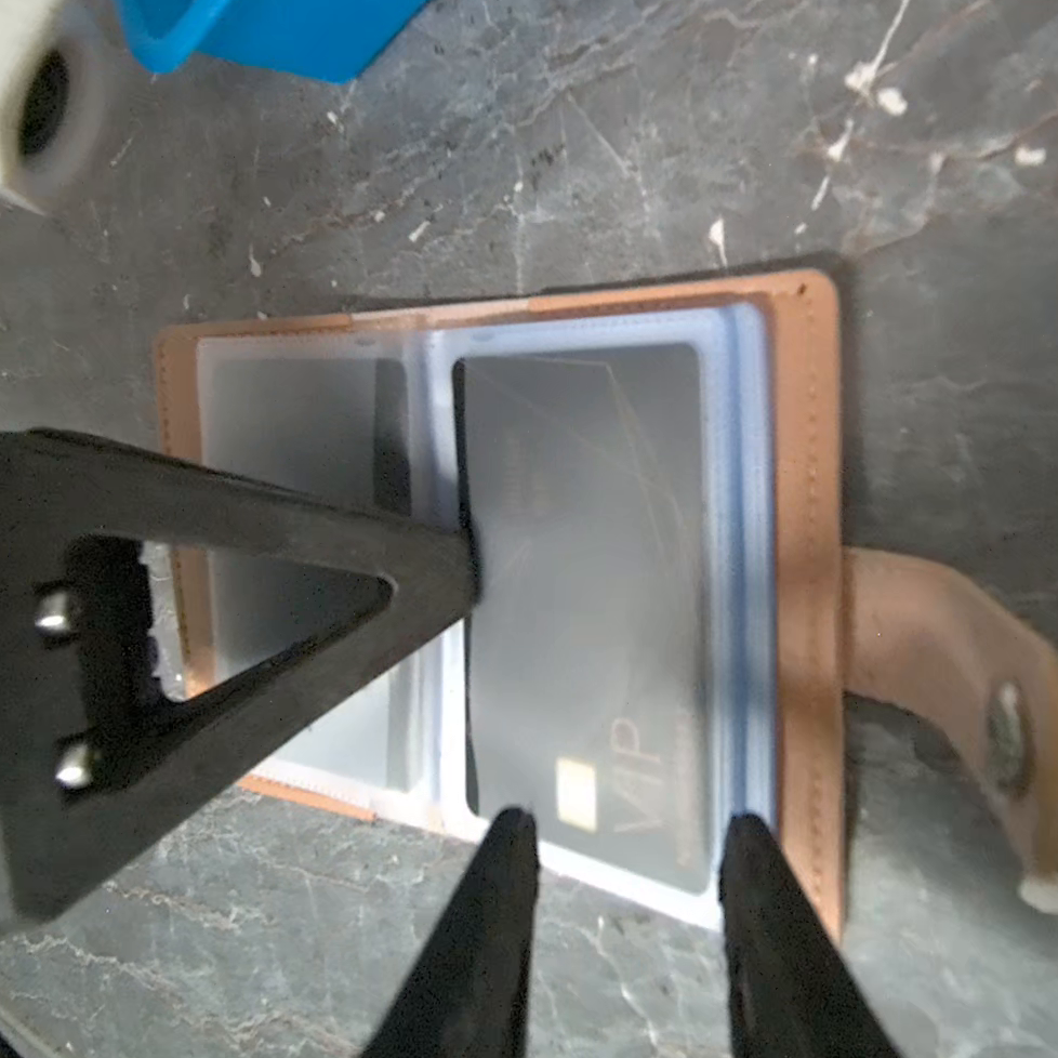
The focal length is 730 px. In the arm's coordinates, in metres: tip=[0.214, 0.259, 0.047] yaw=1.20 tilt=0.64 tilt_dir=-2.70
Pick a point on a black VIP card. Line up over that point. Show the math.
Black VIP card: at (592, 544)
Going straight down, the gripper lands at: (709, 748)
Error right in the image ≈ -0.021 m
Error up in the image ≈ 0.030 m
Image right, in the arm's axes = (cos(yaw), sin(yaw)) = (cos(1.20), sin(1.20)) = (0.362, 0.932)
Image up, in the arm's axes = (-sin(yaw), cos(yaw)) = (-0.932, 0.362)
Move = error right × image right + error up × image up = -0.021 × (0.362, 0.932) + 0.030 × (-0.932, 0.362) = (-0.036, -0.009) m
Goal = tip + move = (0.214, 0.259) + (-0.036, -0.009) = (0.178, 0.250) m
Distance to move = √((-0.036)² + (-0.009)²) = 0.037 m
Lined up before moving (within 0.02 m)? 0.037 ≥ 0.02, so no
